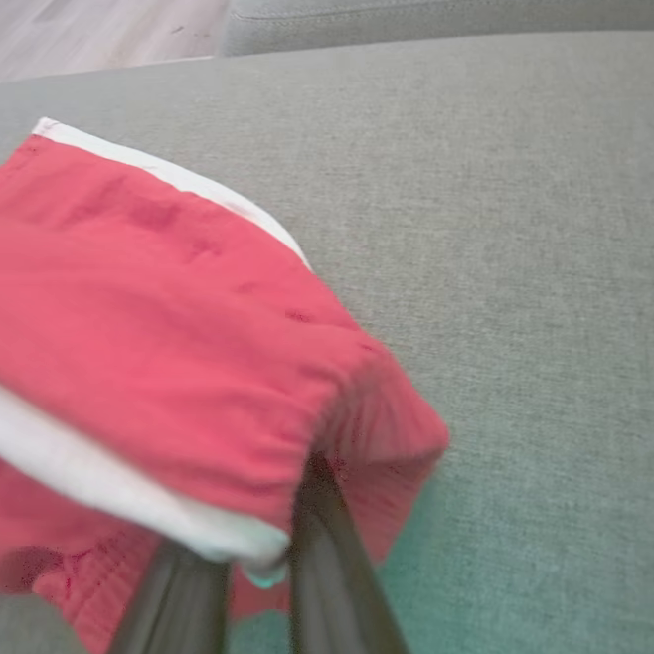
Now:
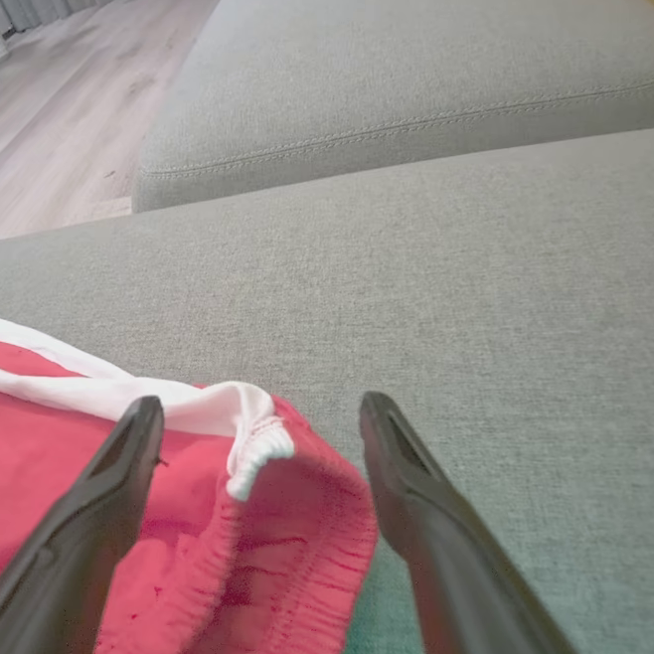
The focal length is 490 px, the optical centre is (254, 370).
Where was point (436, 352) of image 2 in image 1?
[568, 214]
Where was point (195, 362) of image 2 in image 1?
[313, 198]
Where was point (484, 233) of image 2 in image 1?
[630, 107]
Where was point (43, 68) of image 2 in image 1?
out of view
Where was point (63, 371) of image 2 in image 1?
[179, 192]
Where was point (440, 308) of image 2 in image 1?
[576, 173]
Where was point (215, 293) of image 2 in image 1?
[334, 136]
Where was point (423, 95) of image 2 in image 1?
out of view
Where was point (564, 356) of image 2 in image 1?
out of view
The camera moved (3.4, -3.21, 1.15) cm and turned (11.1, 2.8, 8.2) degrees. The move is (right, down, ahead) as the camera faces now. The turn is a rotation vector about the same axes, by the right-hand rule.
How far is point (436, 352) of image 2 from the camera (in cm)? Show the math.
In image 1: (568, 214)
Lens distortion: small
With the camera's turn undone = (568, 214) rotated by (-11.1, -2.8, -8.2) degrees = (505, 278)
Parallax in y = 278 - 352 = -74 px
Pixels from centre = 278 - 370 = -92 px
Depth = (focal length * move down - pixels from centre * move ahead) / parallax = (490 * (-3.21) - (-92) * 1.15) / (-74) = (-1572.9 - (-105.8)) / (-74) = -1467.1 / (-74) = 19.8 cm
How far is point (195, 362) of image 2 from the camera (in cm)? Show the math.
In image 1: (313, 198)
Lens distortion: small
With the camera's turn undone = (313, 198) rotated by (-11.1, -2.8, -8.2) degrees = (269, 295)
Parallax in x = 269 - 195 = 74 px
Pixels from centre = 269 - 254 = 15 px
Depth = (focal length * move right - pixels from centre * move ahead) / parallax = (490 * 3.4 - 15 * 1.15) / 74 = (1666 - 17.25) / 74 = 1648.75 / 74 = 22.3 cm
